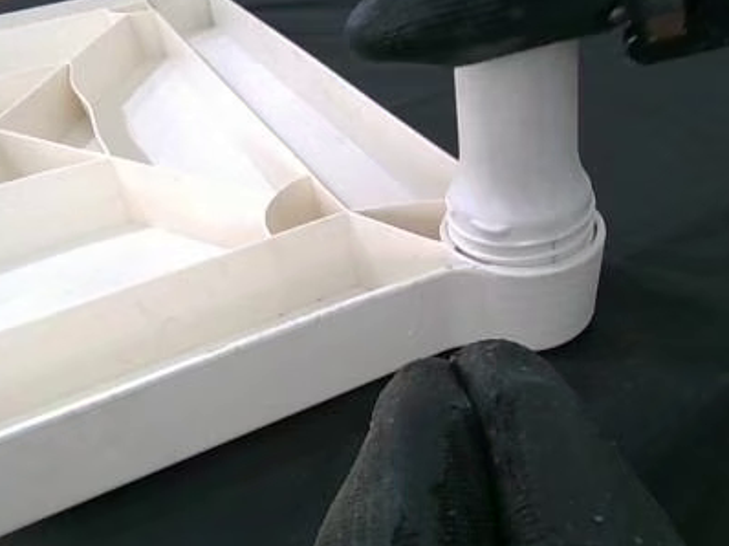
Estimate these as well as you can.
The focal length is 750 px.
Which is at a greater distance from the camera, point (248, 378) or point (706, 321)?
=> point (706, 321)
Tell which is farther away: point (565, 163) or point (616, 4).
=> point (565, 163)
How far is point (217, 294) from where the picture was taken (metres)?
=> approx. 0.238 m
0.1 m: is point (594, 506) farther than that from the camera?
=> no
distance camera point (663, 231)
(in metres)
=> approx. 0.282 m
